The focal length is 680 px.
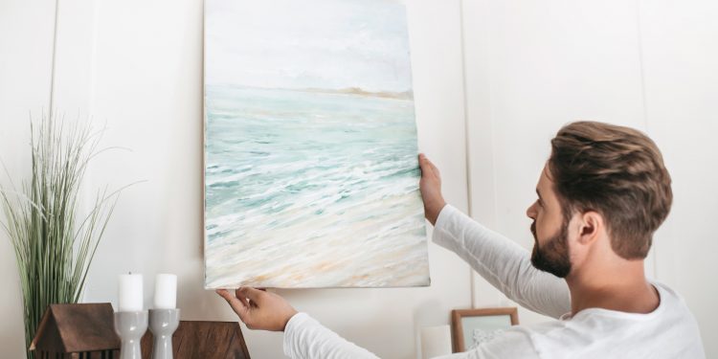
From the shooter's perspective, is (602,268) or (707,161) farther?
(707,161)

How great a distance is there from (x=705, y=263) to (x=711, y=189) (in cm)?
28

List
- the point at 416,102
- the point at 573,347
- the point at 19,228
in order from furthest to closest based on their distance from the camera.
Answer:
the point at 416,102 > the point at 19,228 > the point at 573,347

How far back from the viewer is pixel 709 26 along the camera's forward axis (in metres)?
2.60

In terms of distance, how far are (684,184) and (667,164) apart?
0.10m

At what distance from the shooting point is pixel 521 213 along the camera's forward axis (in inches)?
92.0

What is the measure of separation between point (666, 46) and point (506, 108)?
731 millimetres

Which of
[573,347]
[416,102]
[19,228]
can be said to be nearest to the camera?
[573,347]

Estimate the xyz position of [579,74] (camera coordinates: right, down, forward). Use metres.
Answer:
(0.80, -0.38, 2.48)

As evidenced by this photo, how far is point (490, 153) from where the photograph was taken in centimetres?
233

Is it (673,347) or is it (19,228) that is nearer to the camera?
(673,347)

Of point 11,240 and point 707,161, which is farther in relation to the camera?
point 707,161

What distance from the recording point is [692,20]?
103 inches

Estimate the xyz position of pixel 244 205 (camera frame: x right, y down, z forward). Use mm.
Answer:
(-313, 71, 1865)

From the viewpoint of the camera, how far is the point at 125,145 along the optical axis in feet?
6.22

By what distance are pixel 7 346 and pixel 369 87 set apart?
4.02 ft

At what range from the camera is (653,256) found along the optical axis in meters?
2.46

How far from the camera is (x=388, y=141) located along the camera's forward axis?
2090mm

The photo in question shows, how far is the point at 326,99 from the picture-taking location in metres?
2.04

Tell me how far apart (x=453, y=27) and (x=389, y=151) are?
0.58 metres

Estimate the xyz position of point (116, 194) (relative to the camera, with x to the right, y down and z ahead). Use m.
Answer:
(-0.67, 0.04, 1.87)

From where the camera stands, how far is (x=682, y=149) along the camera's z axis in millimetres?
2520

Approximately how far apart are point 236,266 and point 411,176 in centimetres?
61
